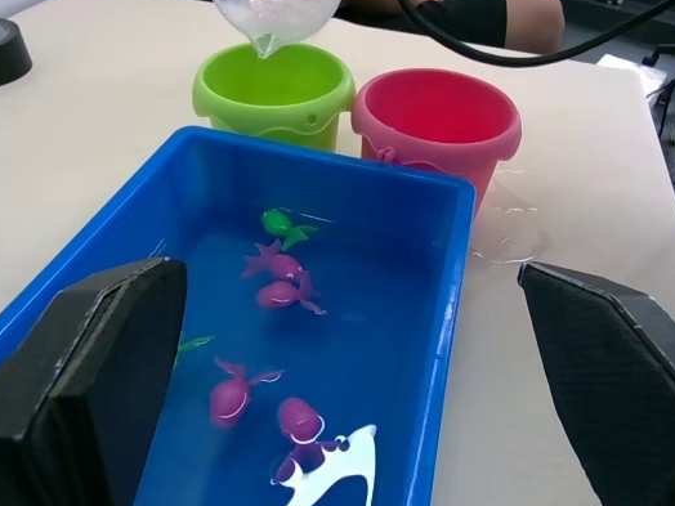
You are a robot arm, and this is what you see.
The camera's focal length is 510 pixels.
Prompt: From the camera, how far is the surface at x=496, y=256 (cm)? Round it. Digits only.
Response: 38

Prompt: How far does the camera sit from the surface at x=329, y=57 (cm)? Round it. Digits only.
Response: 40

Prompt: Where in the image can you see the pink bucket?
Response: x=436, y=119

